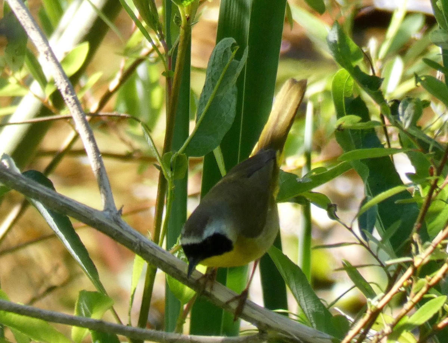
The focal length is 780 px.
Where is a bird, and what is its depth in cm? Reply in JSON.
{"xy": [244, 199], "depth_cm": 44.4}
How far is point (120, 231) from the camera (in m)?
0.302
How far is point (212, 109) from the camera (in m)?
0.316
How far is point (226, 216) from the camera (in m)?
0.427
